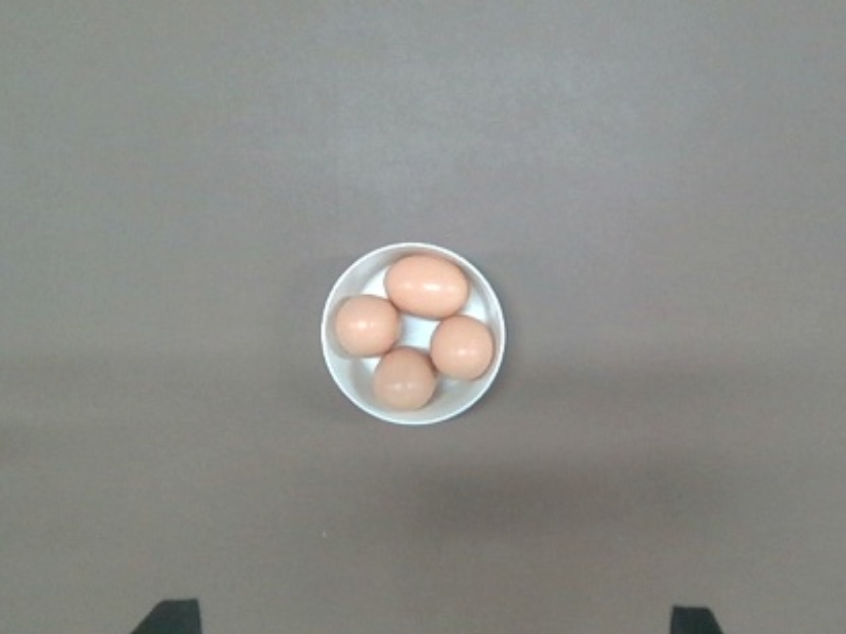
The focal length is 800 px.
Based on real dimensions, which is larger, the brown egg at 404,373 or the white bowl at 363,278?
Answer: The white bowl
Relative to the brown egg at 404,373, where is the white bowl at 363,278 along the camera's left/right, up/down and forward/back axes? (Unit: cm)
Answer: Left: 2.9cm, up: 6.2cm, forward: 1.4cm
